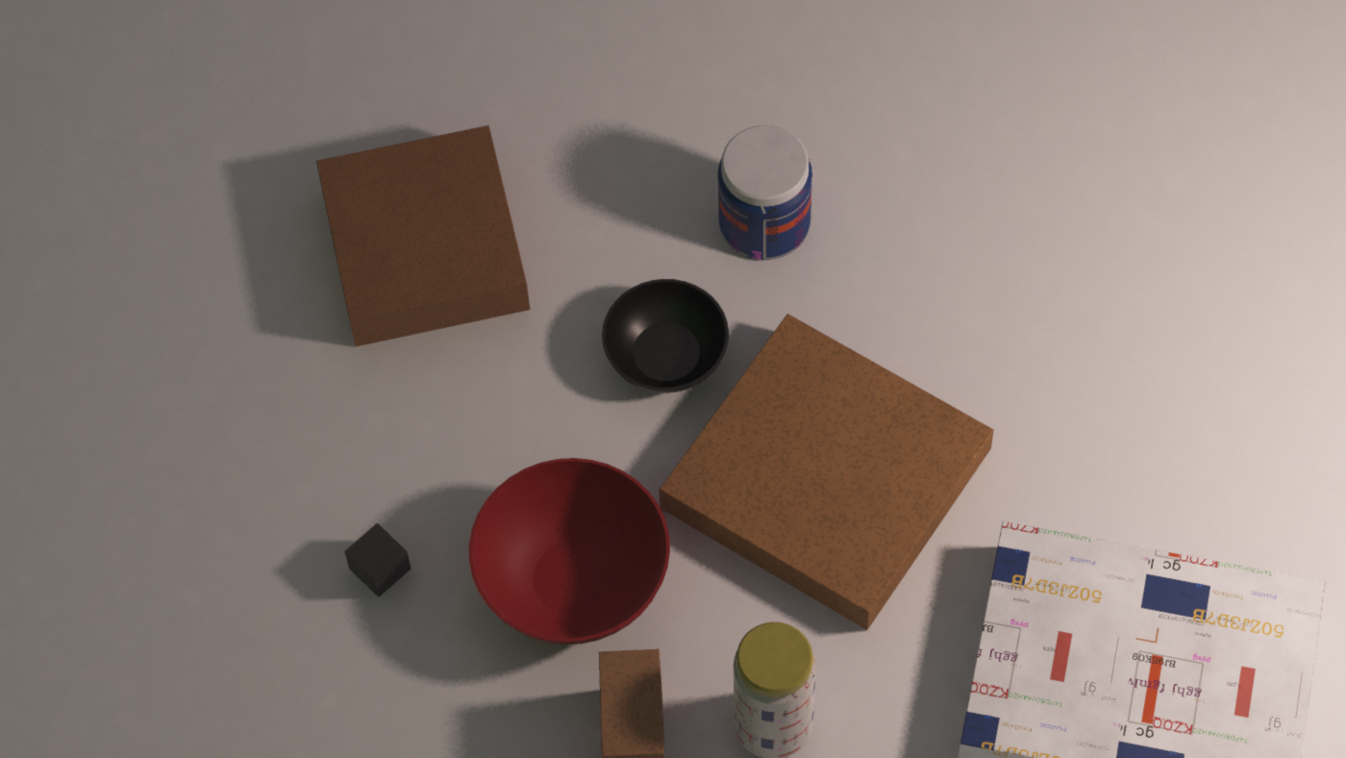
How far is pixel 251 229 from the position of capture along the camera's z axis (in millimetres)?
2919

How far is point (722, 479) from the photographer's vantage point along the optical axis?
2748mm

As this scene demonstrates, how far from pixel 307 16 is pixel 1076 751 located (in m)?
1.023

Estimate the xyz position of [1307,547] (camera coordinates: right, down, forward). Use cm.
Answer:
(54.5, 14.5, 274.9)

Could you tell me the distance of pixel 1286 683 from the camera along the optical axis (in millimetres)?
2634

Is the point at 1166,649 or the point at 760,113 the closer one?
the point at 1166,649

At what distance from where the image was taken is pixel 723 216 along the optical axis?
9.392ft

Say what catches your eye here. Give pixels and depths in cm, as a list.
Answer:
- bowl [569, 550]: 275.9 cm

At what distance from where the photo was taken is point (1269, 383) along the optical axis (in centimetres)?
282.3

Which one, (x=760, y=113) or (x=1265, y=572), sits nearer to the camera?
(x=1265, y=572)

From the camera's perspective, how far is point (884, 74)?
9.780 feet

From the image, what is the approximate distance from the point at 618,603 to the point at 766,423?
203 mm

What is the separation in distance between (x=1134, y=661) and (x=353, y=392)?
727 millimetres

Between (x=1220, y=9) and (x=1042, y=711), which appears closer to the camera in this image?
(x=1042, y=711)

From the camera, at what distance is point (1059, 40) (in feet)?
9.823

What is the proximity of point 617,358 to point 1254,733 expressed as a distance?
64.5cm

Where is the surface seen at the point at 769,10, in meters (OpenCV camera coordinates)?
(0.091, -0.348, 3.017)

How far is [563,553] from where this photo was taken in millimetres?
2757
